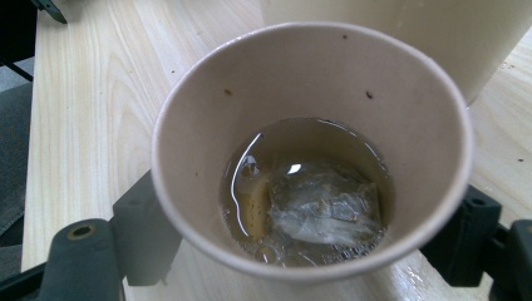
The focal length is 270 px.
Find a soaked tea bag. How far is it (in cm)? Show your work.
Position in the image: (324, 211)
Opposite edges: (271, 200), (378, 207)
Apparent size = √((378 − 271)² + (207 − 200)²) = 107 px
Physical size ≈ 3.4 cm
Distance from the camera = focal length × physical size ÷ apparent size = 270 × 3.4 ÷ 107 = 8.6 cm
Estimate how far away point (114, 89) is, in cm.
21.6
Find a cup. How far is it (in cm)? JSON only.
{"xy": [331, 72], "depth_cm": 7.7}
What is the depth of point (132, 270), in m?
0.064
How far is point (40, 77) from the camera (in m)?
0.243
